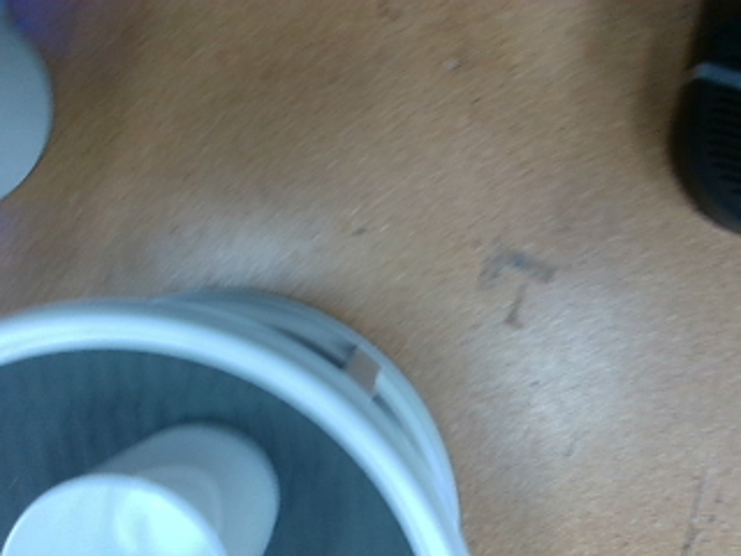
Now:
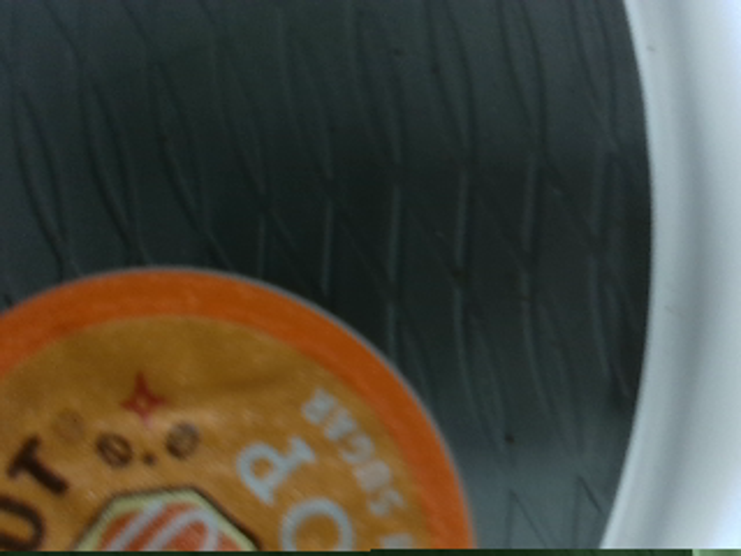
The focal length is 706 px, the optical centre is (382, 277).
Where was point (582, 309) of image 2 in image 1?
out of view
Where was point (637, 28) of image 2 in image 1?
out of view
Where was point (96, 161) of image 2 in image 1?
out of view
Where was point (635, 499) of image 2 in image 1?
out of view
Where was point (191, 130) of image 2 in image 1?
out of view
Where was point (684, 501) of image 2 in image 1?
out of view
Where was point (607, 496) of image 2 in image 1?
out of view
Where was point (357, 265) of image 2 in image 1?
out of view
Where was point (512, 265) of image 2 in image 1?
out of view
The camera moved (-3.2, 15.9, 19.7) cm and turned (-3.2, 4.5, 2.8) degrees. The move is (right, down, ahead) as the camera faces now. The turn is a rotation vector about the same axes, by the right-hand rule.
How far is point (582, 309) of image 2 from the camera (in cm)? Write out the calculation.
In image 1: out of view, so can't triangulate
Depth by eye: about 10.3 cm
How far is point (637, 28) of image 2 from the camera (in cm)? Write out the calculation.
In image 1: out of view, so can't triangulate
Depth by eye: about 10.0 cm
